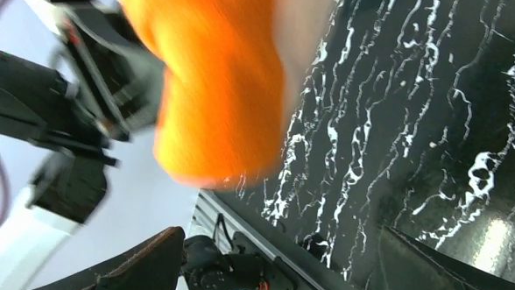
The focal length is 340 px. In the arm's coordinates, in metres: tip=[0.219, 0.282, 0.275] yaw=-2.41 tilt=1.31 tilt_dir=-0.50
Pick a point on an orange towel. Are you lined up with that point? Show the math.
Orange towel: pixel (236, 38)
Going straight down, the gripper lands at: (512, 258)
Offset right in the picture ≈ -0.010 m
Offset up in the picture ≈ 0.099 m
Picture right, in the arm's axes = (cos(yaw), sin(yaw)) = (cos(-2.41), sin(-2.41)) = (-0.744, -0.668)
Picture up, in the arm's axes = (-sin(yaw), cos(yaw)) = (0.668, -0.744)
Move = offset right * picture right + offset up * picture up = -0.010 * (-0.744, -0.668) + 0.099 * (0.668, -0.744) = (0.074, -0.067) m
Target = tip + move = (0.219, 0.282) + (0.074, -0.067) = (0.293, 0.215) m
Length of the move = sqrt(0.074^2 + (-0.067)^2) = 0.100 m
Lined up (within 0.02 m)? 0.100 >= 0.02, so no
